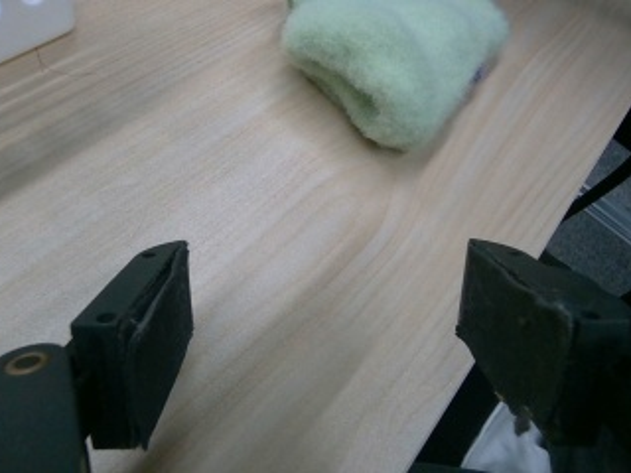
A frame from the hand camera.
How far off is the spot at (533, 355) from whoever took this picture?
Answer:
0.07 m
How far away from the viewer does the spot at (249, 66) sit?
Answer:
0.17 m
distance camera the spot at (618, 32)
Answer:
0.26 m
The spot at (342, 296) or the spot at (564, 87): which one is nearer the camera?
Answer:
the spot at (342, 296)
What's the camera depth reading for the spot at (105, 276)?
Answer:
0.11 m
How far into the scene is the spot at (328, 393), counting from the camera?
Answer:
0.12 m
